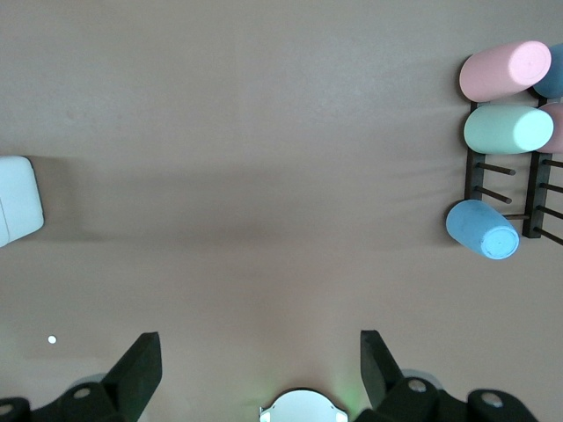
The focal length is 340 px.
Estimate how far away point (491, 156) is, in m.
0.574
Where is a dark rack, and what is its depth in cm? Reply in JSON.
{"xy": [533, 198], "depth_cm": 57.8}
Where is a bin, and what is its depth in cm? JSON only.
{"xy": [17, 200], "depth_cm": 57.6}
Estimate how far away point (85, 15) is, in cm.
54.9
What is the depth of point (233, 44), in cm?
54.9
